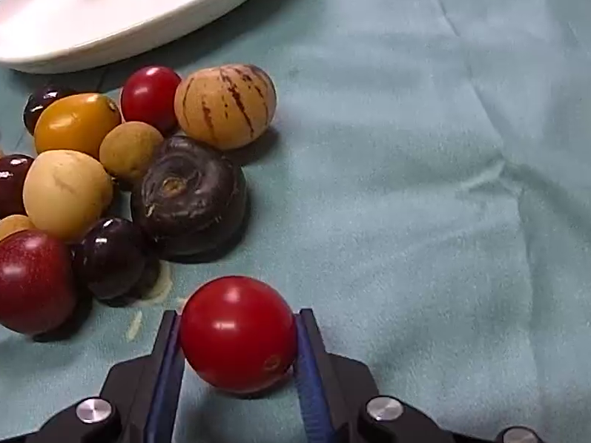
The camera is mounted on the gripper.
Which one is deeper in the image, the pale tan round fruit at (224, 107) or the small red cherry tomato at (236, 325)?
The pale tan round fruit
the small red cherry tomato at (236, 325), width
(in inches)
1.1 inches
